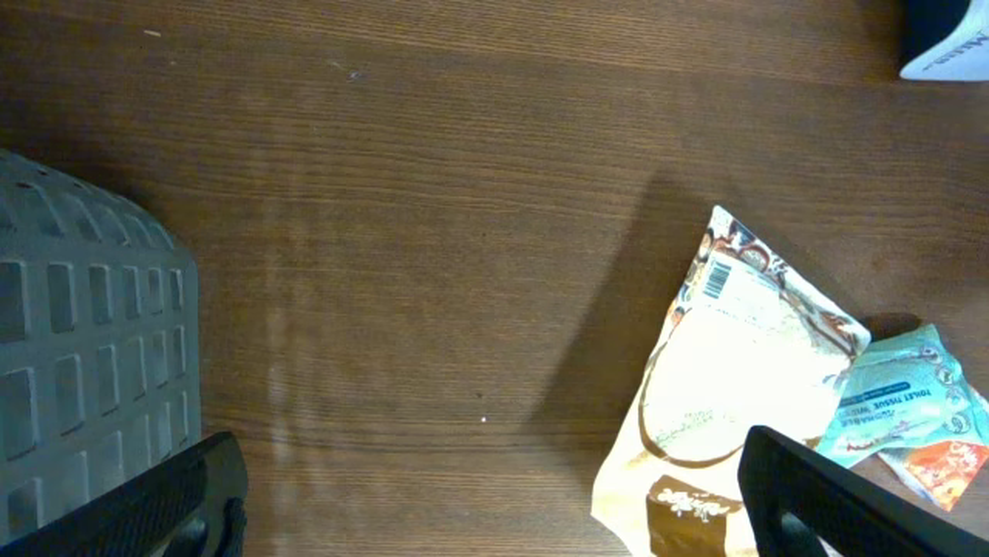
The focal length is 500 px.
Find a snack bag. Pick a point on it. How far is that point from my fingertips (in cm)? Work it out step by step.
Where the fingertips would meet: at (491, 457), depth ≈ 9.5 cm
Snack bag: at (761, 345), depth ≈ 31.5 cm
Ahead = object depth − fingertip depth = 31.5 − 9.5 = 22.0 cm
Right of the fingertips ≈ 16.8 cm
Down from the fingertips ≈ 0.8 cm
Distance = √(ahead² + right² + down²) = √(22.0² + 16.8² + 0.8²) = 27.7 cm
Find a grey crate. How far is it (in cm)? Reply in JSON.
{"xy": [98, 271], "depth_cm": 21.4}
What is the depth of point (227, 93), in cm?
32.0
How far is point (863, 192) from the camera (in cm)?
35.5
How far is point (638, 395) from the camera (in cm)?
31.3
